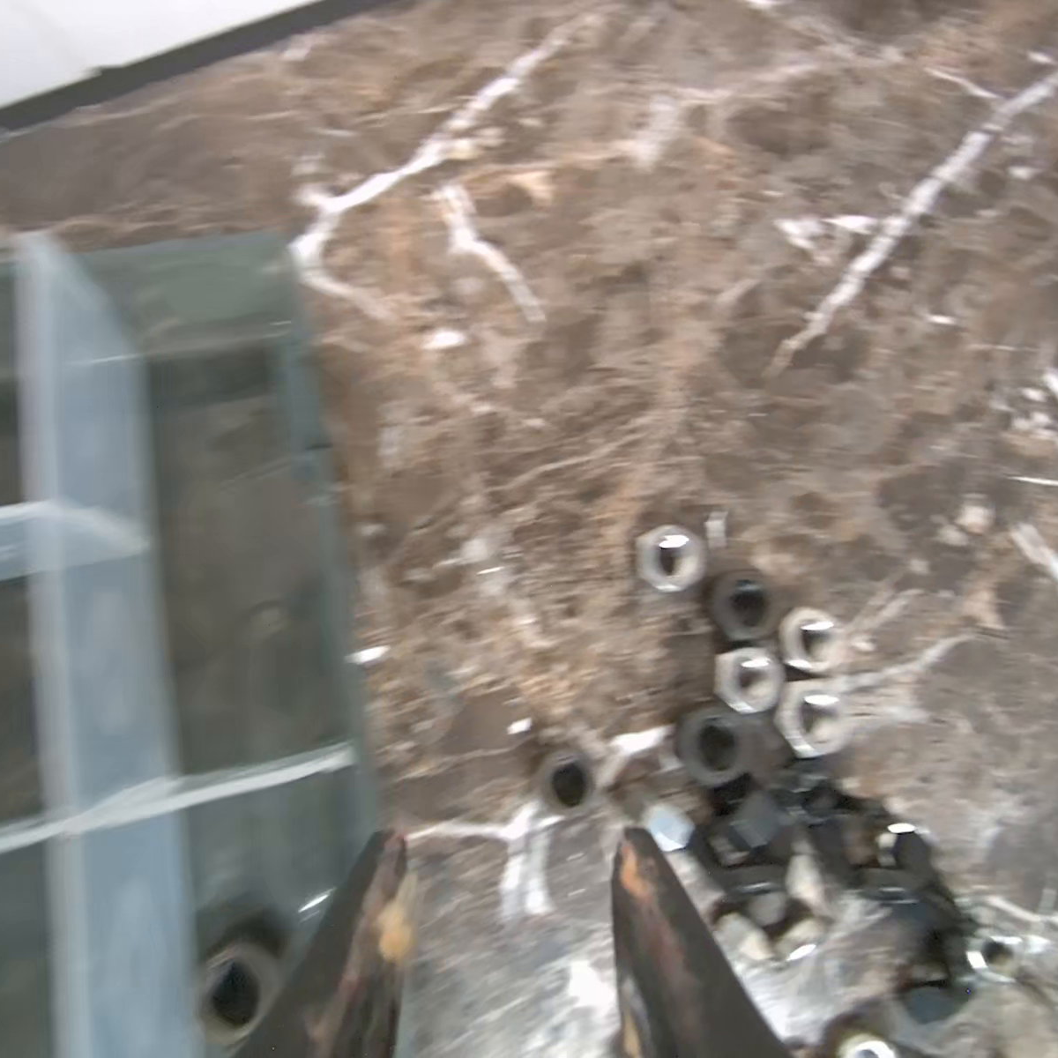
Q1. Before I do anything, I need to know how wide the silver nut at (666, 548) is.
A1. 1.0 inches.

